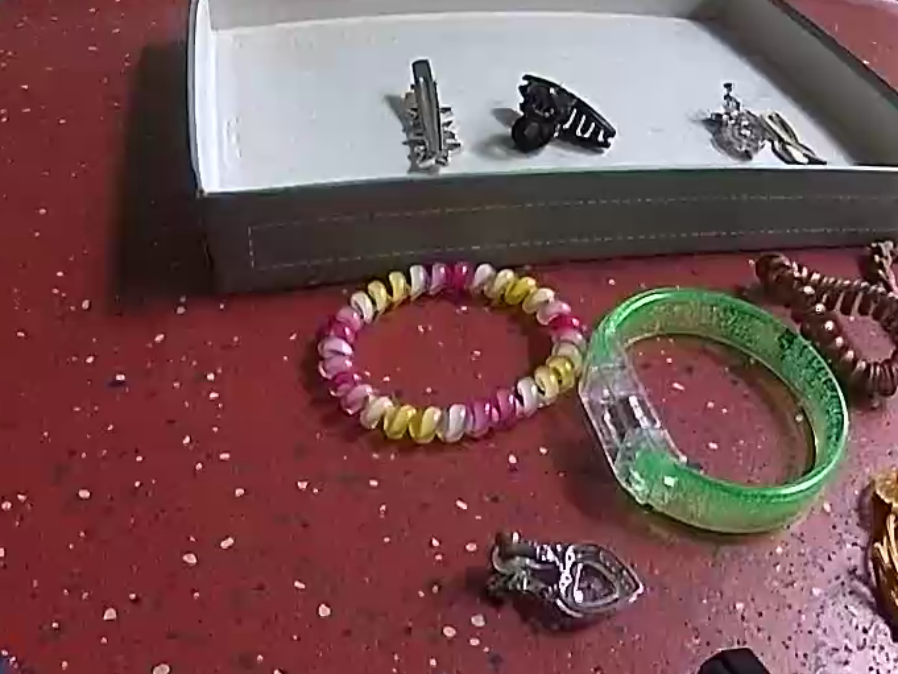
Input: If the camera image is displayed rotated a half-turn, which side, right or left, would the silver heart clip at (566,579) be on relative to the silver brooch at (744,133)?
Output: right
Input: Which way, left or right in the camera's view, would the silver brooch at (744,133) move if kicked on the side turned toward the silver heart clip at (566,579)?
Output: right
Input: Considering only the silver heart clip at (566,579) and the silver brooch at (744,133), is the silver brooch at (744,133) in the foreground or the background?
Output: the background
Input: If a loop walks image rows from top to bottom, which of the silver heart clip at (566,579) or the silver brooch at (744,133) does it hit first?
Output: the silver brooch
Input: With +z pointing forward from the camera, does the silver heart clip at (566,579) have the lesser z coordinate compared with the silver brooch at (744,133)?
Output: yes
